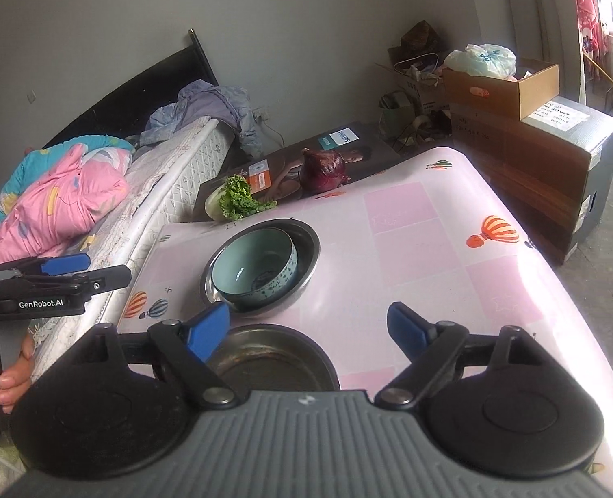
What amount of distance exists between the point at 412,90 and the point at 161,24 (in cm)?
152.3

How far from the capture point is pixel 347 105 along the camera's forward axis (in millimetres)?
1706

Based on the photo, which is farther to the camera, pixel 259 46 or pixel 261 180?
pixel 259 46

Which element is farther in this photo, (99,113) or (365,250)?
(99,113)

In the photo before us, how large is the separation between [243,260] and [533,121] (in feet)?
2.802

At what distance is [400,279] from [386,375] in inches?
4.81

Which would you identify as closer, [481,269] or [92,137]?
[481,269]

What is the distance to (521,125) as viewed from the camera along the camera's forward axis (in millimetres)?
647

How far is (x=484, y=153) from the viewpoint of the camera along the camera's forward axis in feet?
2.824

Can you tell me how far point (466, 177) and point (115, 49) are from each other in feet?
6.779

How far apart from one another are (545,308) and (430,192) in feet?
0.850

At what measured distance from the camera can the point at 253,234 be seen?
16.52 inches

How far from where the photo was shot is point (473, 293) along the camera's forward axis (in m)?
0.299

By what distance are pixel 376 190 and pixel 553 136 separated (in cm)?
57.2

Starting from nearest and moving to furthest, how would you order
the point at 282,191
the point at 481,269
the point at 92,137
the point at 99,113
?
the point at 481,269 < the point at 282,191 < the point at 92,137 < the point at 99,113

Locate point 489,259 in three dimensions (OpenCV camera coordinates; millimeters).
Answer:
(221, 15, 320)

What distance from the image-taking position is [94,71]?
54.56 inches

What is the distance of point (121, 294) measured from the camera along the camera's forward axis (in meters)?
0.616

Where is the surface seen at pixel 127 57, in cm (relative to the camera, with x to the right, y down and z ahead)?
(-113.2, -119.1, 138.3)

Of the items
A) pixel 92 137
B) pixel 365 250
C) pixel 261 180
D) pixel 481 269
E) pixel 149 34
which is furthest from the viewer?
pixel 149 34

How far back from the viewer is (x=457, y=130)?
3.071ft

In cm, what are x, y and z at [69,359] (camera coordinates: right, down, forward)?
(-6.6, 3.2, 6.2)

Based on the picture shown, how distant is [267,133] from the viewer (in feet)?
5.942
